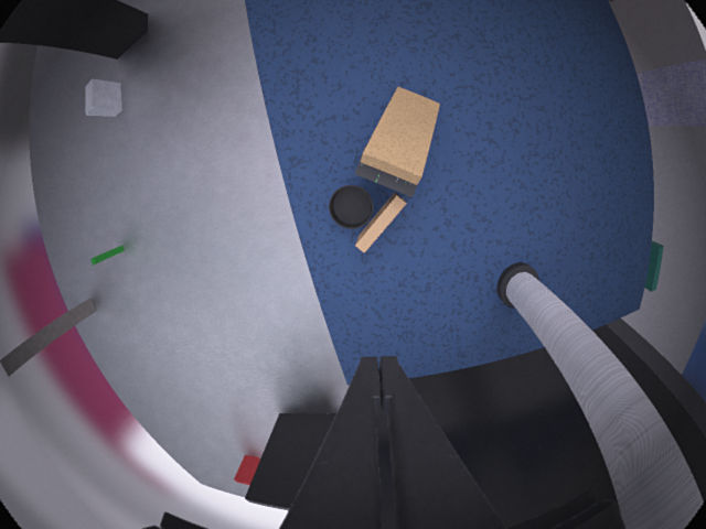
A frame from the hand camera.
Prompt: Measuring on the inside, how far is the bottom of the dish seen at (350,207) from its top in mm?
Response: 21 millimetres.

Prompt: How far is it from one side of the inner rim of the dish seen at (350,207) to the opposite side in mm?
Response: 67 millimetres.

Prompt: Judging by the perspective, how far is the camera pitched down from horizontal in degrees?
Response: 69 degrees.

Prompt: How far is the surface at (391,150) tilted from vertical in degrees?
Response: 47 degrees.

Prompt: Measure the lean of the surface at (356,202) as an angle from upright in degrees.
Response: 90 degrees.

